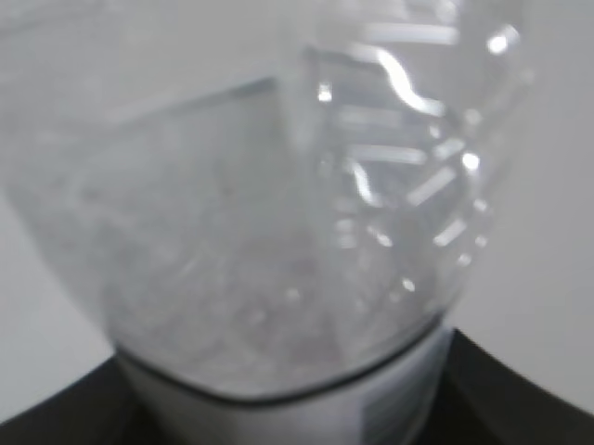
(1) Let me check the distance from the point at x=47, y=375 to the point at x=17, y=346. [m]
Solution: Roughly 0.033 m in a straight line.
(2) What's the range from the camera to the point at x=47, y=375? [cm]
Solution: I'd say 27.5 cm.
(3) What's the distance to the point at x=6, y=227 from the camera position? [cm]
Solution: 26.1 cm.
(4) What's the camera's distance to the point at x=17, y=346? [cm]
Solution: The camera is 25.3 cm from the point at x=17, y=346.
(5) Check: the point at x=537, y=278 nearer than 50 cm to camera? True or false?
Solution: true
